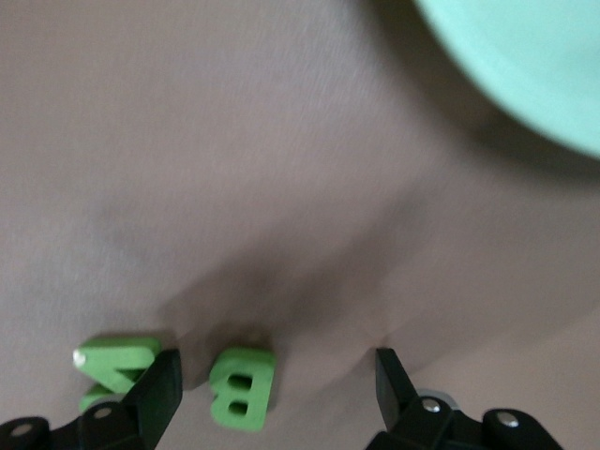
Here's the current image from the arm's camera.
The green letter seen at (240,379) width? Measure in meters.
0.024 m
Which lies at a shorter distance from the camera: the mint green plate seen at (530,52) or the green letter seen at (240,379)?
The mint green plate
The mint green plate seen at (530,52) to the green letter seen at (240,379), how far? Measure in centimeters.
16.0 cm
